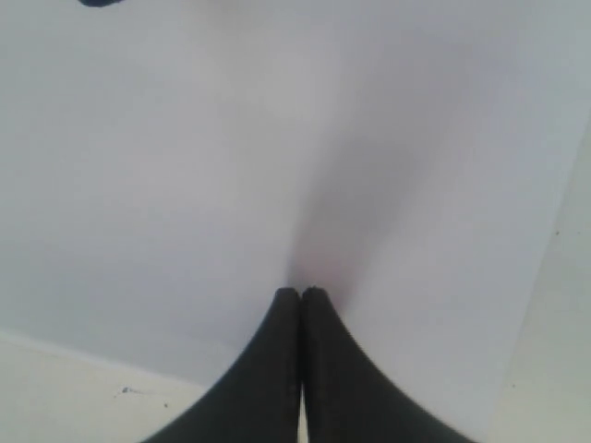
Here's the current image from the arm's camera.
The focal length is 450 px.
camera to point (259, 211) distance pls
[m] 0.129 metres
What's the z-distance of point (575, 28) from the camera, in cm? 13.0 centimetres
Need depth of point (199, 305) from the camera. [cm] 12.9 centimetres
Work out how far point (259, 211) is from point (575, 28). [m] 0.104 metres
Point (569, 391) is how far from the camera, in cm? 13.2 centimetres
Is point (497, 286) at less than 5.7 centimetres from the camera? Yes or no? no
